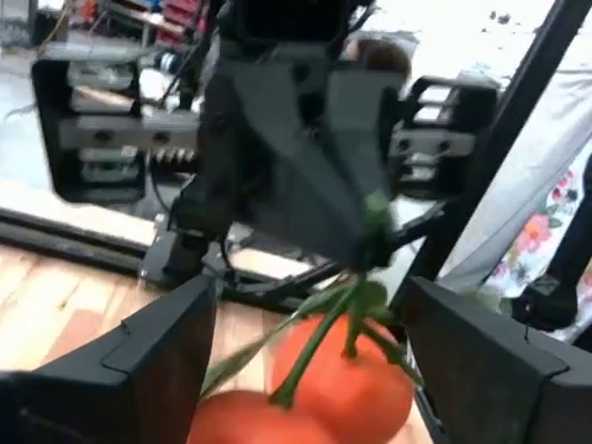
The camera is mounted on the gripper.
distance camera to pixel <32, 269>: 52.3 cm
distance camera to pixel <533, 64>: 51.7 cm
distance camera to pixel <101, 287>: 54.2 cm
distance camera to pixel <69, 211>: 65.4 cm
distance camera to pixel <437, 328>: 8.8 cm
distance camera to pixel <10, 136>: 265.0 cm
